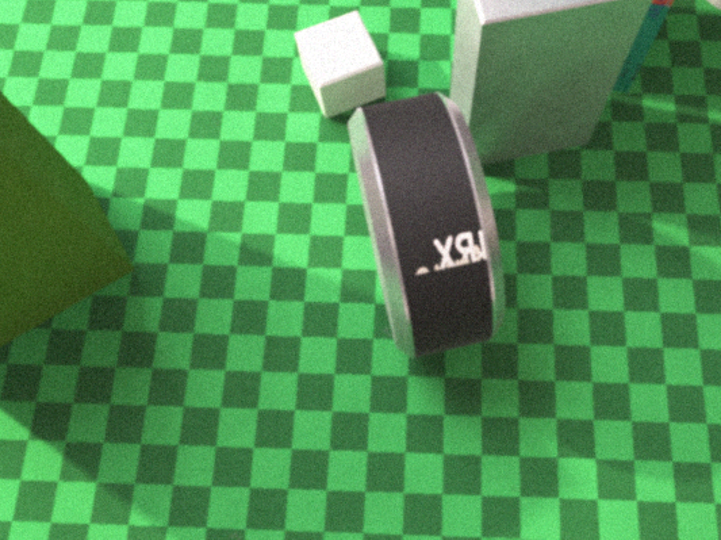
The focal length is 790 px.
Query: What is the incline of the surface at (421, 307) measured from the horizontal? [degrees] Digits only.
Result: 54
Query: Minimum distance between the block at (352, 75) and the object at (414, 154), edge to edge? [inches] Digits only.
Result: 1.2
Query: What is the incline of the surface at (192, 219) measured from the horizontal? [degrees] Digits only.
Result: 0
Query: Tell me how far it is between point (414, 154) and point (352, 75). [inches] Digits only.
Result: 3.5
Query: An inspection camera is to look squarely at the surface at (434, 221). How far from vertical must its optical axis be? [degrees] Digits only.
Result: 21
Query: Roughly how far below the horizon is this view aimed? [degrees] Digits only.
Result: 72
